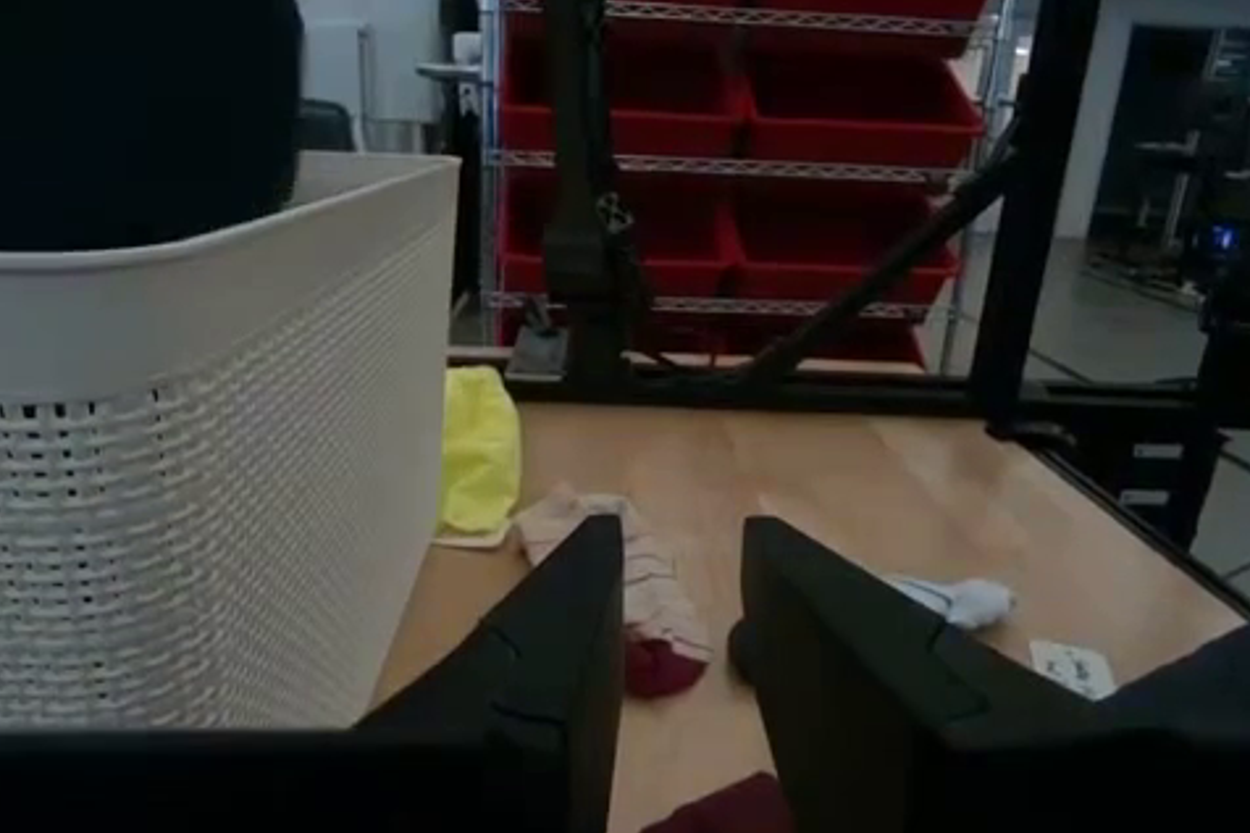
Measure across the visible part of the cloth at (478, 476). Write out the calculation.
Physical size ≈ 12.2 cm
Endpoints: (475, 544), (485, 368)
Size in pixels = √((485 − 475)² + (544 − 368)²) = 176 px
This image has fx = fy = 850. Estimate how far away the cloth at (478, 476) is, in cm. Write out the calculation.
Depth = focal length × physical size / size in pixels = 850 × 12.2 / 176 = 58.9 cm
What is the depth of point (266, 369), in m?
0.203
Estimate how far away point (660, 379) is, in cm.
79.8
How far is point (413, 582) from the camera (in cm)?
45.7
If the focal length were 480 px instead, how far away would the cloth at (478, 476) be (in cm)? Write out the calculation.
Depth = focal length × physical size / size in pixels = 480 × 12.2 / 176 = 33.3 cm
